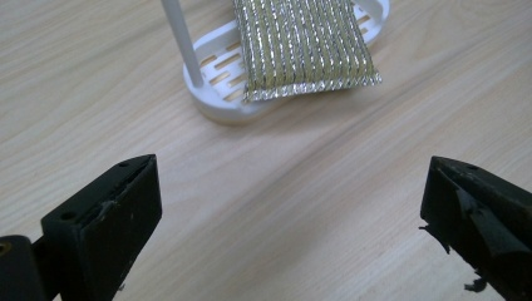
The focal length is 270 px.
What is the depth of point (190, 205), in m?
0.182
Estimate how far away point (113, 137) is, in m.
0.196
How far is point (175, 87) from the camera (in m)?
0.210
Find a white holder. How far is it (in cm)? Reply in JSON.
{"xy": [215, 75], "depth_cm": 19.6}
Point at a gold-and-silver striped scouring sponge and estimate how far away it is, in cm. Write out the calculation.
Location: (308, 57)
Edges: (243, 50), (362, 37)
Size in pixels = sqrt((362 - 243)**2 + (50 - 37)**2) = 120 px
Physical size ~ 8.3 cm
Depth = focal length * physical size / size in pixels = 270 * 8.3 / 120 = 18.7 cm
